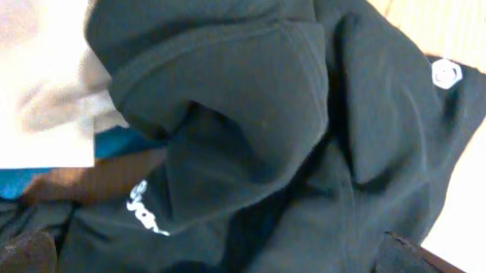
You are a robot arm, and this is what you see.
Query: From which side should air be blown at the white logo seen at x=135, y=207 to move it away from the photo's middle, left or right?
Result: right
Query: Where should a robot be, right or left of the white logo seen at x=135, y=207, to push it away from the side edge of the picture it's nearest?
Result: left
